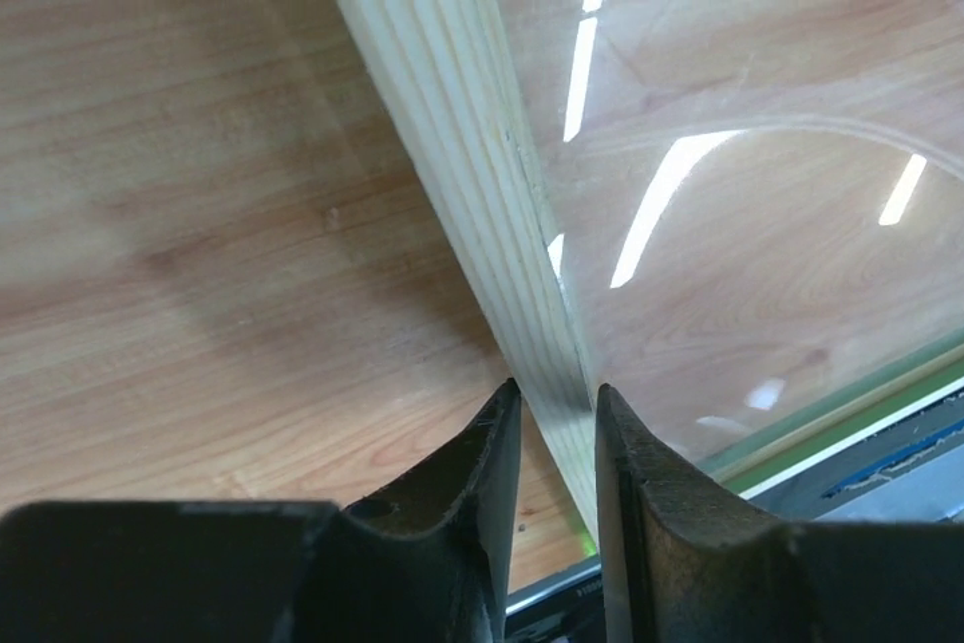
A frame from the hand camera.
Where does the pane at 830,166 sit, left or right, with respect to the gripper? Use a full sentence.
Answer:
With the gripper as reference, the pane at 830,166 sits to the right.
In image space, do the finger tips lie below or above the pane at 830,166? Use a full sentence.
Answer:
In the image, the finger tips are below the pane at 830,166.
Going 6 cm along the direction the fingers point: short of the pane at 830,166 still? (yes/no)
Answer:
No.
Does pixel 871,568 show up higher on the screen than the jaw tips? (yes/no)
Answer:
No.
